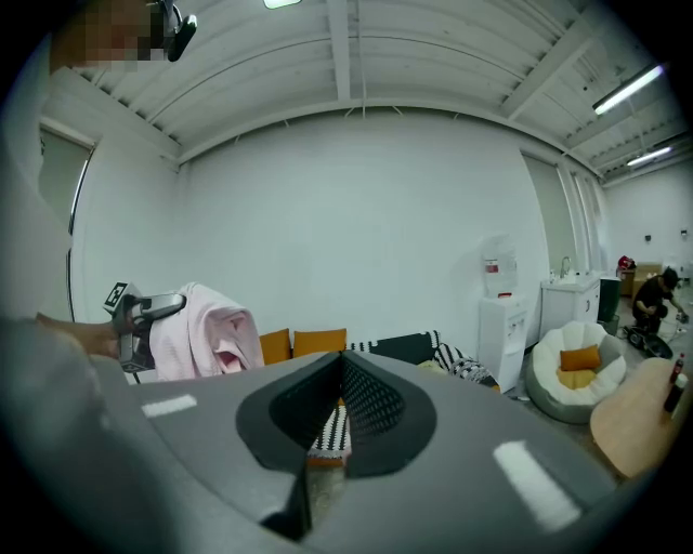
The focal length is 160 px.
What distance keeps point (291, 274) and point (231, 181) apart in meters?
1.19

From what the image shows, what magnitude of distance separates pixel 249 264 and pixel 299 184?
82.6 centimetres

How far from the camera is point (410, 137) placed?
1.21 m

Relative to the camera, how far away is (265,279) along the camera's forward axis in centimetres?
131.6

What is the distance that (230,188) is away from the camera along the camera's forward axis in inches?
52.36

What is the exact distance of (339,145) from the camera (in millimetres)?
1252

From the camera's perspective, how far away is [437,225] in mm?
1221

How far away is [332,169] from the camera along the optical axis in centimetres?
126.2

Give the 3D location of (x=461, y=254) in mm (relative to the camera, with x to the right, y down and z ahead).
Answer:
(1015, -176, 1210)

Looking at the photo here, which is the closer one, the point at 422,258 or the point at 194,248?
the point at 422,258

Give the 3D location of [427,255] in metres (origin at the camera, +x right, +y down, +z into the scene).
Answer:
(0.683, -0.158, 1.233)

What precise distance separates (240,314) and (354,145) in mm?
1613

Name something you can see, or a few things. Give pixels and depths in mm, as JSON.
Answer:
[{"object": "cloth", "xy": [206, 329], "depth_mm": 202}]

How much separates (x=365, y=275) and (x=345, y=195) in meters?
0.68

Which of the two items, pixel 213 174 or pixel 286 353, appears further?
pixel 213 174

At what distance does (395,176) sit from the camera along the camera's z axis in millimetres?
1232

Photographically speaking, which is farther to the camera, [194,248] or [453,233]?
[194,248]

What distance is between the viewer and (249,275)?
1.32 metres
